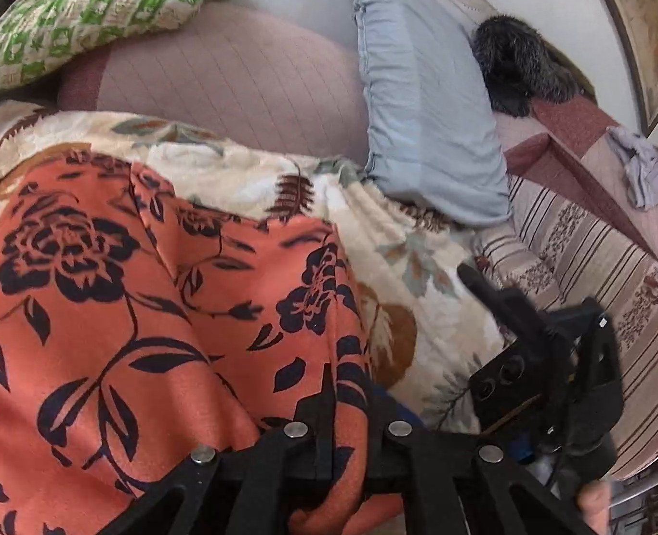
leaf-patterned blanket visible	Yes
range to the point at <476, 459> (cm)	5.6
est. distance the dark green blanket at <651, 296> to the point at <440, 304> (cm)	Not in the image
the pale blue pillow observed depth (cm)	38.1
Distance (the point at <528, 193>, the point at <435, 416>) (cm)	63.0
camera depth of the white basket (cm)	No white basket in this image
